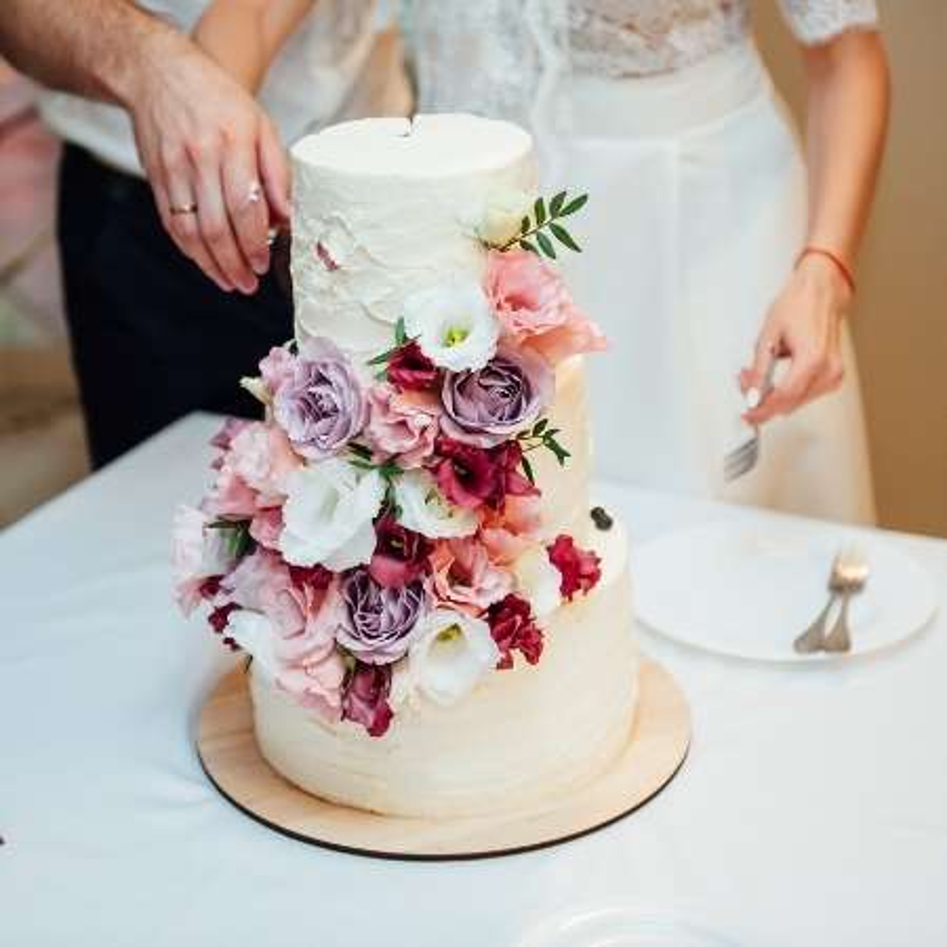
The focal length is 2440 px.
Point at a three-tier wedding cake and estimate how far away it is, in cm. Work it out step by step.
Position in the image: (424, 489)
Edges: (411, 123), (430, 811)
Span in pixels = √((430 − 411)² + (811 − 123)²) = 688 px
Real span ≈ 43.7 cm
Depth = focal length × real span ÷ span in pixels = 2440 × 43.7 ÷ 688 = 155.0 cm
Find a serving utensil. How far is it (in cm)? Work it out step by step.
Position in the image: (752, 442)
Edges: (735, 478), (775, 356)
Span in pixels = √((775 − 735)² + (478 − 356)²) = 128 px
Real span ≈ 11.9 cm
Depth = focal length × real span ÷ span in pixels = 2440 × 11.9 ÷ 128 = 226.8 cm
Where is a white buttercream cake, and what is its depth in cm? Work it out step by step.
Position in the image: (358, 299)
Edges: (396, 123), (491, 811)
Span in pixels = √((491 − 396)² + (811 − 123)²) = 695 px
Real span ≈ 45.7 cm
Depth = focal length × real span ÷ span in pixels = 2440 × 45.7 ÷ 695 = 160.4 cm
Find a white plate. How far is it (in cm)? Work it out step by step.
Position in the image: (773, 588)
Edges: (634, 583), (935, 594)
Span in pixels = √((935 − 634)² + (594 − 583)²) = 301 px
Real span ≈ 23.1 cm
Depth = focal length × real span ÷ span in pixels = 2440 × 23.1 ÷ 301 = 187.3 cm
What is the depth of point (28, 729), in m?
1.724
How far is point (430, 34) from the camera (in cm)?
228.2
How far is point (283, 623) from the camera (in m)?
1.568
